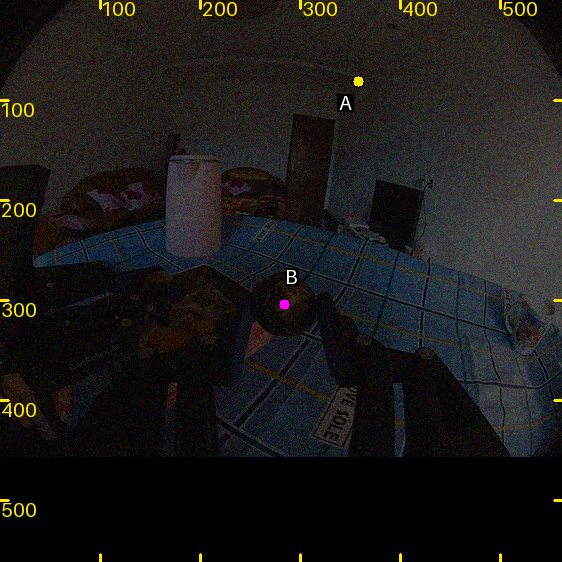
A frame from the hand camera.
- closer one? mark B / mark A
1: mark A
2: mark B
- 2
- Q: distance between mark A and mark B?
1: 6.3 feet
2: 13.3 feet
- 2
